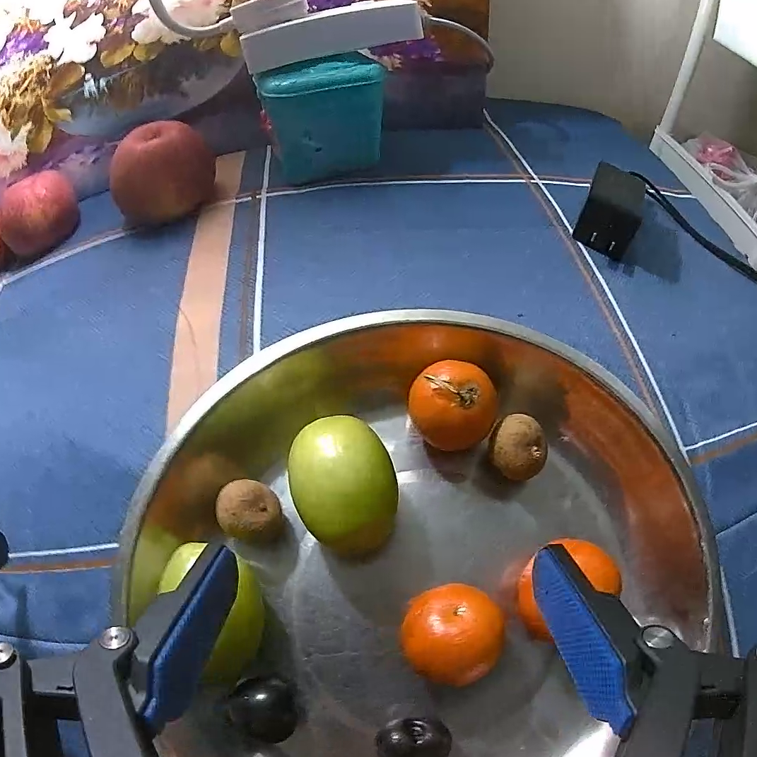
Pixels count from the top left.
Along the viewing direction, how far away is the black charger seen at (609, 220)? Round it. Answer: Somewhere near 22 cm.
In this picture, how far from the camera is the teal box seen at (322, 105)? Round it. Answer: Close to 21 cm.
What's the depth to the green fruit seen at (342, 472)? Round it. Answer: About 14 cm.
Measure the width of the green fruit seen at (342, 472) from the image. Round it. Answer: Just about 4 cm.
